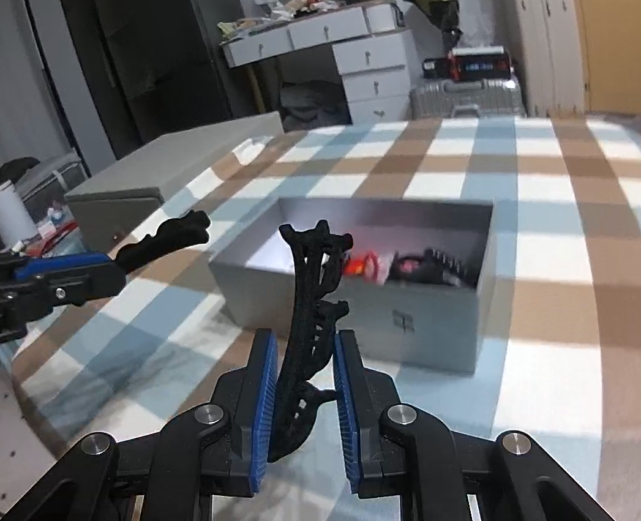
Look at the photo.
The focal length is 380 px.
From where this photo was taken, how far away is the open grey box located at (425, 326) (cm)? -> About 19.4 centimetres from the camera.
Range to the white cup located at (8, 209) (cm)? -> Maybe 91.5 centimetres.
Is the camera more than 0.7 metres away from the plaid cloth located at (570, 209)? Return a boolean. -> false
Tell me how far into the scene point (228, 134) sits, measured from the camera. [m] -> Maybe 0.691 metres.
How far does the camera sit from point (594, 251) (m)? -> Looks like 0.250 metres.
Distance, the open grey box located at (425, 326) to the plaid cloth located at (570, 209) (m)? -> They're about 0.230 metres apart.
